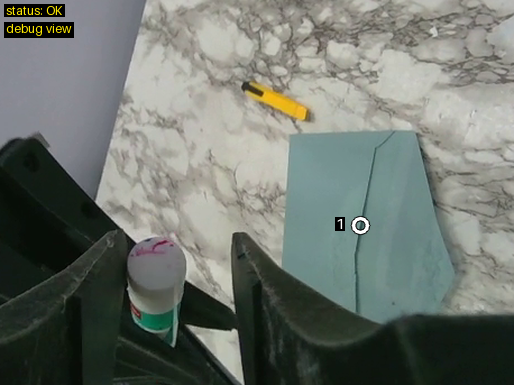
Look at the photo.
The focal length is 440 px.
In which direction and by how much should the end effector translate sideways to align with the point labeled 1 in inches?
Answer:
6.1 inches to the right.
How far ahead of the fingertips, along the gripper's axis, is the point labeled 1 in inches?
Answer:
5.6 inches.
